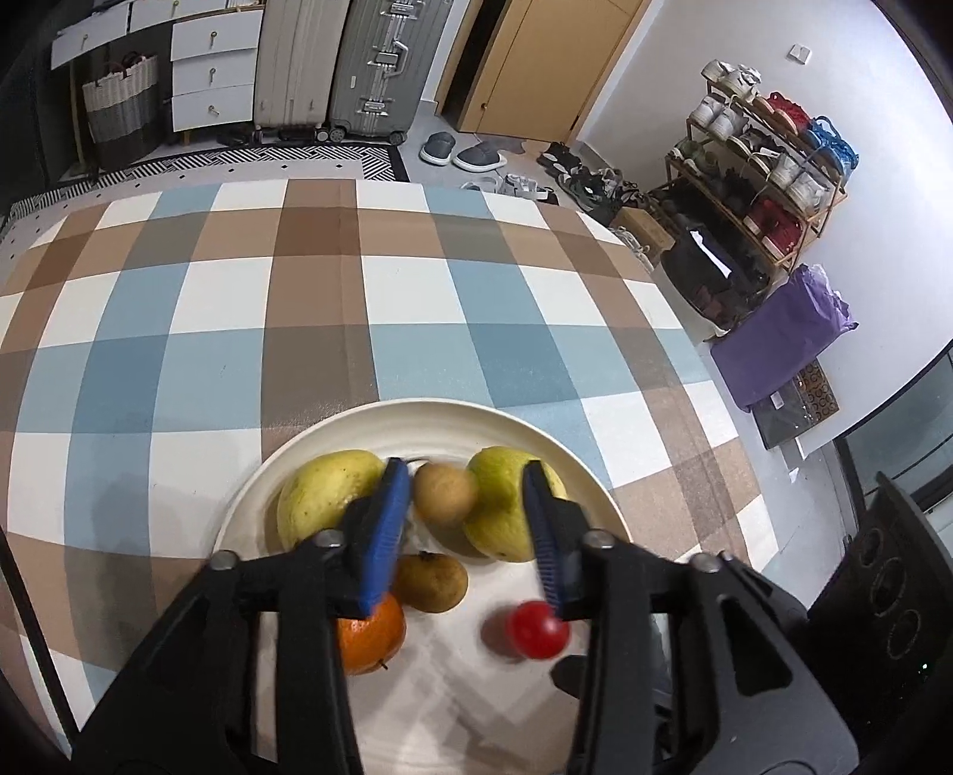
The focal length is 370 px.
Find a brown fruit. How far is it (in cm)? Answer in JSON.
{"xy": [445, 493], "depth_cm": 14.1}
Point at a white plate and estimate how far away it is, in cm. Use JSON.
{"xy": [287, 458], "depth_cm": 15.7}
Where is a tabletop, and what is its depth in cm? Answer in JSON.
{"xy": [417, 298], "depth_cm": 28.1}
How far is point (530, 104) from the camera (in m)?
1.919
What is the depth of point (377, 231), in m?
0.312
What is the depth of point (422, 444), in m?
0.199
